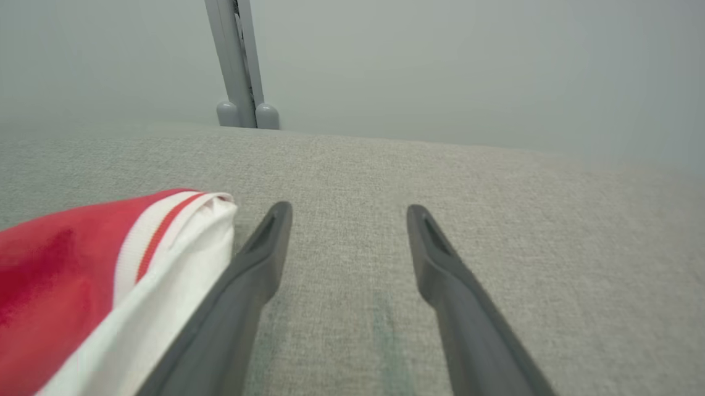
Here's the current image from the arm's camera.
> How much distance lies between point (67, 176) and point (300, 91), point to point in inches? Return JSON.
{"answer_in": 14.4}
> How much further from the lens than point (67, 176) is point (300, 91) in inches? Return JSON.
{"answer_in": 12.1}
> Need depth of point (176, 118) from the camera. Measure in inches. Return JSON.
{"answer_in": 21.7}
> What is the direct line distance between point (668, 360) and point (176, 118) in inches? Return JSON.
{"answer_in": 26.4}
> From where this photo was taken, how far away is point (576, 297) in inches? Return JSON.
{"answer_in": 6.1}
> camera to point (668, 360) distance pls
Measure in inches. Return JSON.
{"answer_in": 5.2}
> Estimate the camera's range to point (108, 154). Measure in inches. Return JSON.
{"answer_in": 8.9}
> Using depth, how far is point (576, 297) from point (190, 231) in inches? Return JSON.
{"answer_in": 7.4}
